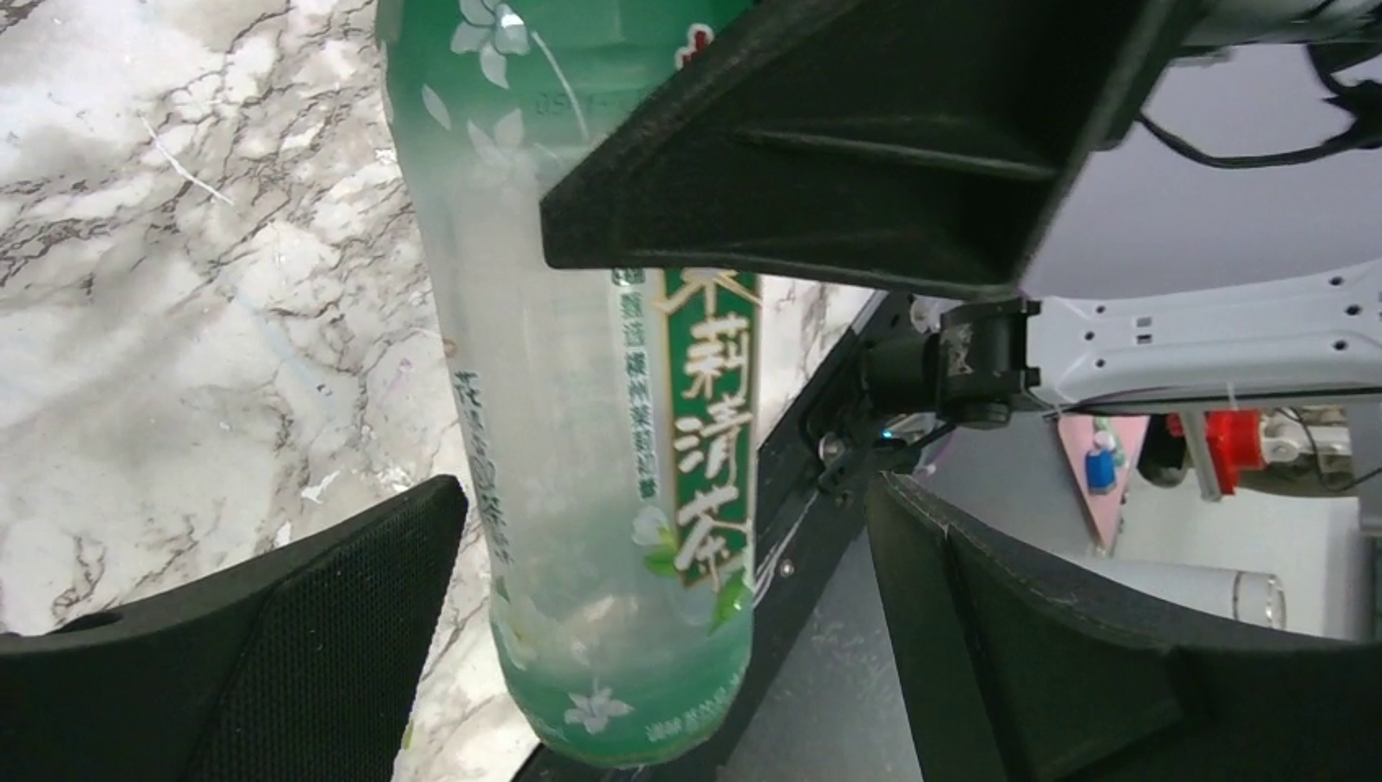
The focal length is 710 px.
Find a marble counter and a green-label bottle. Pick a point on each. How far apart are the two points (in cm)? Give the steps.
Marble counter: at (196, 294), depth ≈ 28.0 cm
Green-label bottle: at (556, 409), depth ≈ 13.1 cm
Difference across the image ≈ 18.0 cm
Depth difference = 28.0 − 13.1 = 14.9 cm
Straight-line distance = √(difference across the image² + depth difference²) = √(18.0² + 14.9²) = 23.4 cm
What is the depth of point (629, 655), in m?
0.155
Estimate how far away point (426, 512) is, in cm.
12.9
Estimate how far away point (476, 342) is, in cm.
12.5
